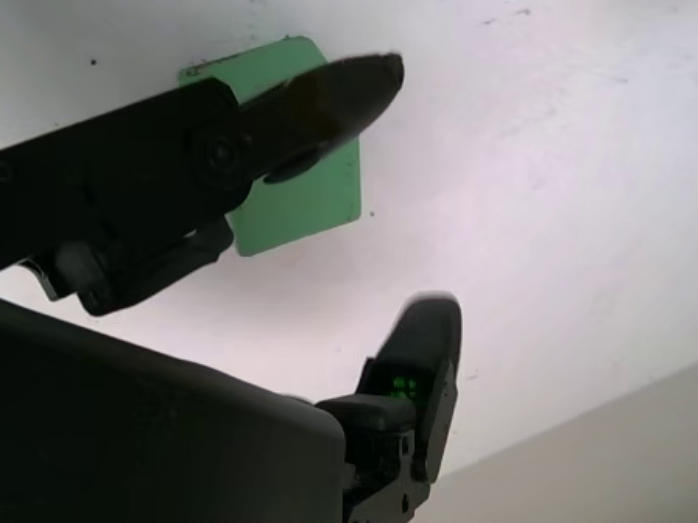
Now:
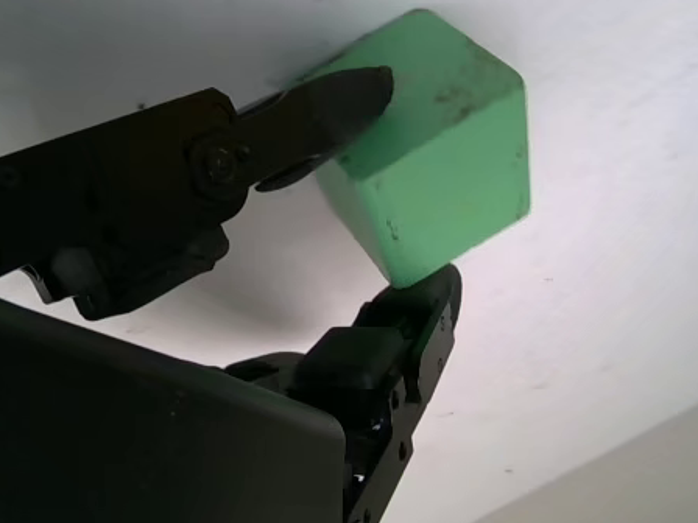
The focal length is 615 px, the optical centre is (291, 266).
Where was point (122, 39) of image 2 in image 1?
[85, 3]
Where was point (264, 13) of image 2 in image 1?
[206, 3]
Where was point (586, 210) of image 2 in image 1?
[462, 223]
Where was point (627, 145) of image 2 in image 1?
[498, 170]
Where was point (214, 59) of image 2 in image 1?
[160, 34]
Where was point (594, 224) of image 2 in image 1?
[469, 237]
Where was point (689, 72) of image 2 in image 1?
[549, 117]
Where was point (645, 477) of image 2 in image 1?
[505, 487]
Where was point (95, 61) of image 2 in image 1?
[60, 17]
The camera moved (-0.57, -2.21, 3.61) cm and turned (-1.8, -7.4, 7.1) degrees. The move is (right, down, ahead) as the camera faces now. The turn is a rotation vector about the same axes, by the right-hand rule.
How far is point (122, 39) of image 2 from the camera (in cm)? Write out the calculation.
Match in image 1: (85, 3)
Lens distortion: small
Without the rotation = (85, 3) rotated by (1.8, 7.4, -7.1) degrees = (137, 12)
Disparity in y = 12 - 39 = -27 px
Pixels from centre = 12 - 266 = -254 px
Depth = (focal length * move down - pixels from centre * move ahead) / disparity = (615 * (-2.21) - (-254) * 3.61) / (-27) = (-1359.15 - (-916.94)) / (-27) = -442.21 / (-27) = 16.4 cm
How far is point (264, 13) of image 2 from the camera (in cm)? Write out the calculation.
Match in image 1: (206, 3)
Lens distortion: small
Without the rotation = (206, 3) rotated by (1.8, 7.4, -7.1) degrees = (252, -9)
Disparity in y = -9 - 13 = -22 px
Pixels from centre = -9 - 266 = -275 px
Depth = (focal length * move down - pixels from centre * move ahead) / disparity = (615 * (-2.21) - (-275) * 3.61) / (-22) = (-1359.15 - (-992.75)) / (-22) = -366.4 / (-22) = 16.7 cm
